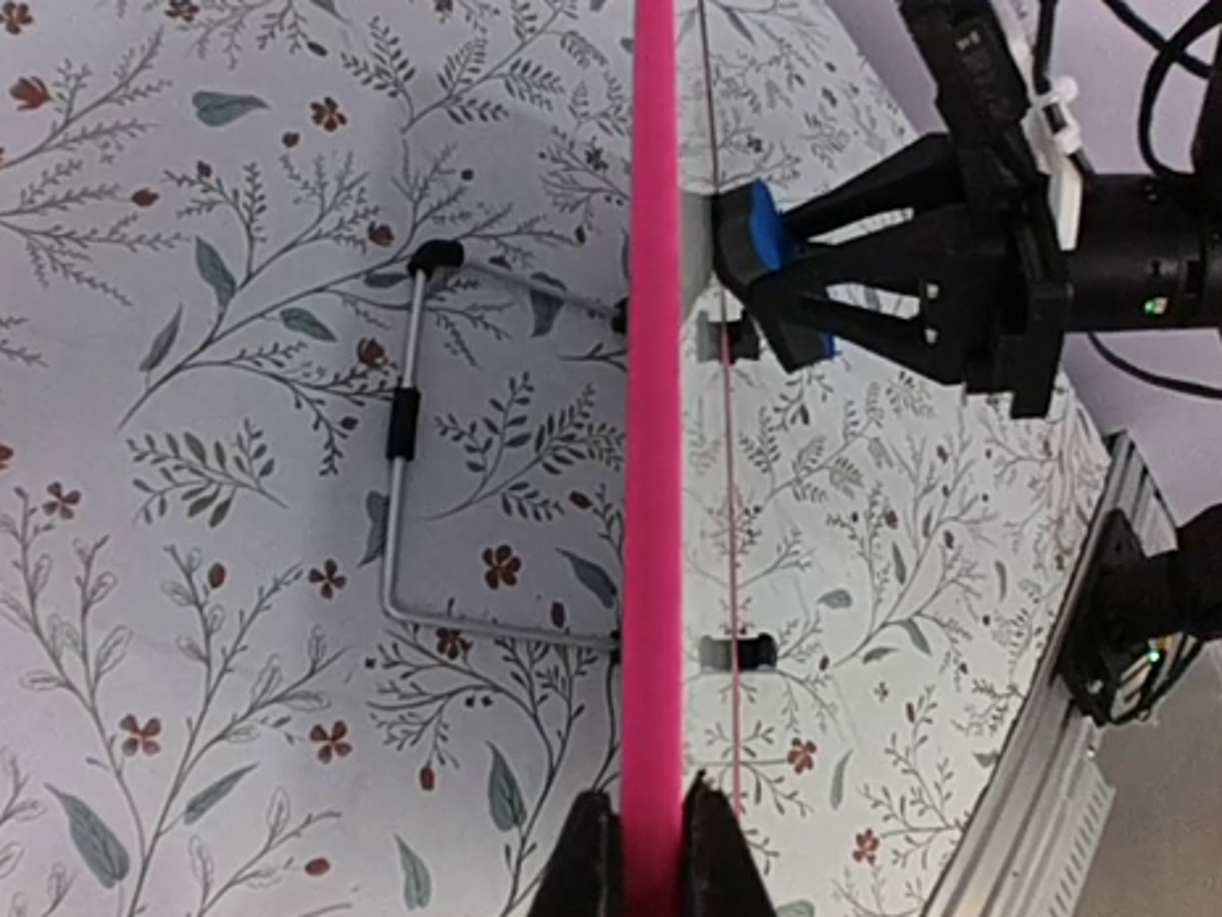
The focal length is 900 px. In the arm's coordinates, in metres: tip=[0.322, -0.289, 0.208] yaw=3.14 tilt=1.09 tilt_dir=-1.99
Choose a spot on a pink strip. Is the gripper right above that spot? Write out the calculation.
Pink strip: pixel (651, 607)
Where the gripper would land: (243, 795)
Offset right in the picture ≈ -0.007 m (measured parallel to the ground, though from here the point appears right of the landing spot)
Offset up in the picture ≈ 0.023 m
Picture right, in the arm's axes = (cos(yaw), sin(yaw)) = (cos(3.14), sin(3.14)) = (-1.000, 0.002)
Picture up, in the arm's axes = (-sin(yaw), cos(yaw)) = (-0.002, -1.000)
Move = offset right * picture right + offset up * picture up = -0.007 * (-1.000, 0.002) + 0.023 * (-0.002, -1.000) = (0.007, -0.023) m
Goal = tip + move = (0.322, -0.289) + (0.007, -0.023) = (0.329, -0.312) m
Length of the move = sqrt(0.007^2 + (-0.023)^2) = 0.024 m
Lined up (within 0.02 m)? 0.024 >= 0.02, so no
